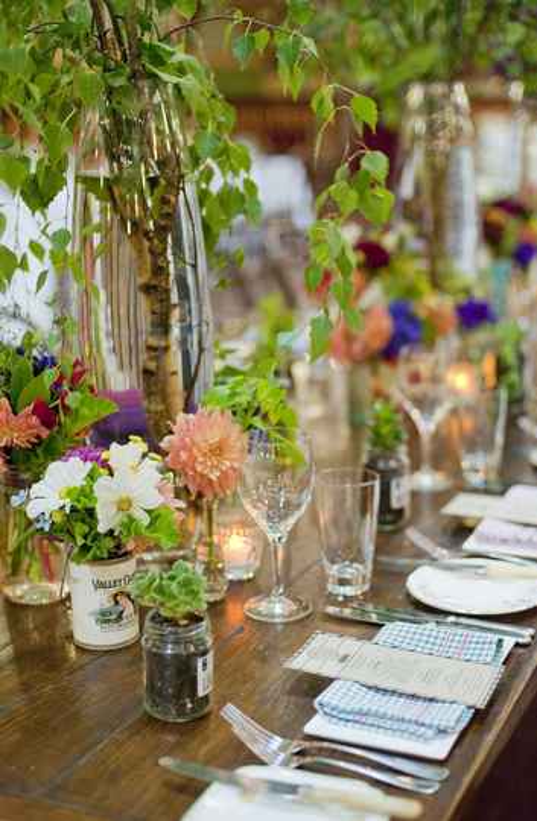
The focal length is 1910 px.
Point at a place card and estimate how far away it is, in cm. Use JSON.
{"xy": [396, 669], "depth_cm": 175.6}
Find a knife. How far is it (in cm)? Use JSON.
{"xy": [301, 792], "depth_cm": 153.8}
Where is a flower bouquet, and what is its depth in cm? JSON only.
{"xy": [105, 531], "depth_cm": 181.8}
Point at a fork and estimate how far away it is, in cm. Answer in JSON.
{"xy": [294, 759], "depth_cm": 162.0}
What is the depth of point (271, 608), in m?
1.97
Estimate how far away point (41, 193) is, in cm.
192.1
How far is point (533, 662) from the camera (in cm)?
182.6
